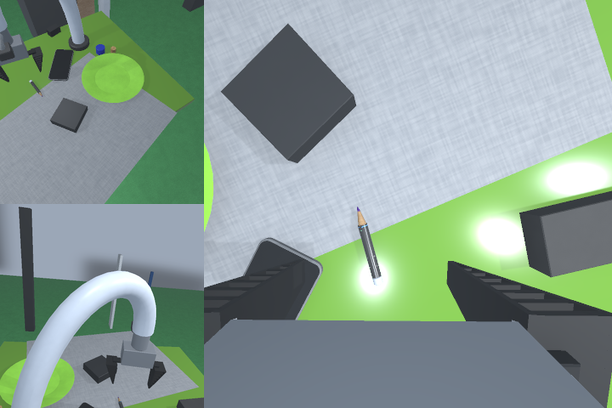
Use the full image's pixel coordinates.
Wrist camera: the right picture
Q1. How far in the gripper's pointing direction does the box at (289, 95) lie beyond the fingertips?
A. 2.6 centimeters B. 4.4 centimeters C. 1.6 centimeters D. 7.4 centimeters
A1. D

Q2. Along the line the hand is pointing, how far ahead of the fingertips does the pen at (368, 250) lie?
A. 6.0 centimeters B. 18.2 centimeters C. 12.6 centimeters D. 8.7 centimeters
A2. D

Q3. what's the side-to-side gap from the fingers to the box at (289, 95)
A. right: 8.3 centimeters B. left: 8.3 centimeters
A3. B

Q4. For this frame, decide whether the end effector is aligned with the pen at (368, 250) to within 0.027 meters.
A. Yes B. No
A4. A

